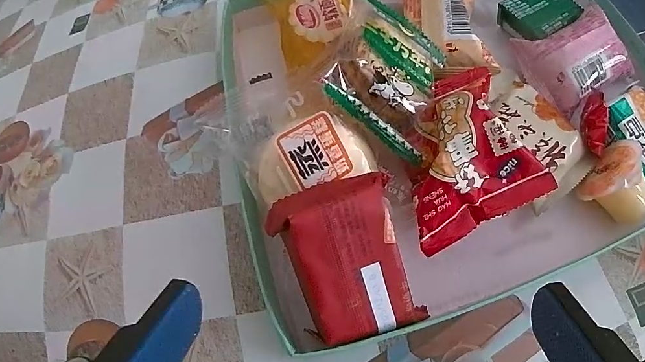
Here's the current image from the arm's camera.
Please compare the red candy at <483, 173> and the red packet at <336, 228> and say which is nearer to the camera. the red packet
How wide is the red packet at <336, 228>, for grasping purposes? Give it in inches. 1.6 in
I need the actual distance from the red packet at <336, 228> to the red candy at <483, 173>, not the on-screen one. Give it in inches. 2.9 in
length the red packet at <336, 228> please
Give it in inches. 2.6 in
